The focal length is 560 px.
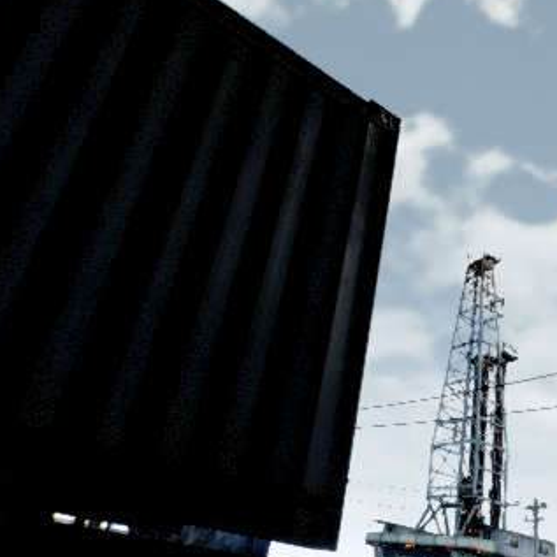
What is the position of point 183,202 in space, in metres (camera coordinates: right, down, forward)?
(-0.48, -0.39, 3.15)

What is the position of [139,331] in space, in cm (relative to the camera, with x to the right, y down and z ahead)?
(-64, 27, 280)

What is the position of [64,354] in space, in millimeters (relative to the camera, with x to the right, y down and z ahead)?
(-921, 345, 2608)

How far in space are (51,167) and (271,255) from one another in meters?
1.18

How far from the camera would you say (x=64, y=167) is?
290 centimetres

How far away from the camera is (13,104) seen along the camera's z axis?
289 centimetres

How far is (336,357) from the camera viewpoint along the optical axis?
3227mm

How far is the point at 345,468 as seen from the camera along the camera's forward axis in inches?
119

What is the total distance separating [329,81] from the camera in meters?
4.00

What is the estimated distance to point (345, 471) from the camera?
3.01m

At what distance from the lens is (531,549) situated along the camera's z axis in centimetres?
4003

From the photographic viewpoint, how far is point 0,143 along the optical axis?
9.18 feet

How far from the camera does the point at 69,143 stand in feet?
9.69
